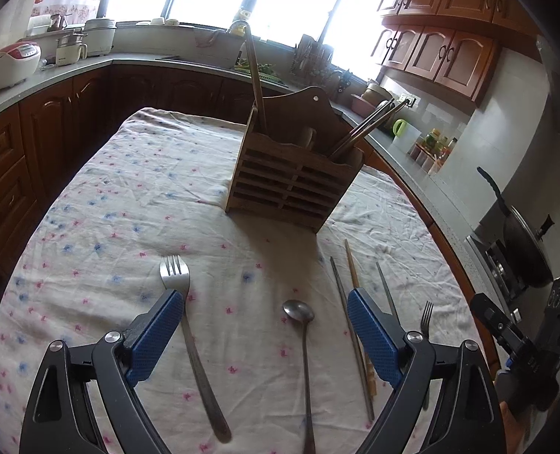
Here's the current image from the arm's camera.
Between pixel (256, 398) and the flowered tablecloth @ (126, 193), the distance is 28.1 centimetres.
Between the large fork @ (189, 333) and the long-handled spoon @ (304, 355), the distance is 11.0 centimetres.
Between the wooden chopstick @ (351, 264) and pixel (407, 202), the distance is 42.4 centimetres.
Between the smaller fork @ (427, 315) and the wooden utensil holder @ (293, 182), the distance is 30.0 centimetres.
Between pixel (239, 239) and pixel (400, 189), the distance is 59.1 centimetres.
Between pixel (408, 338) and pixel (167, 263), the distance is 21.2 centimetres.
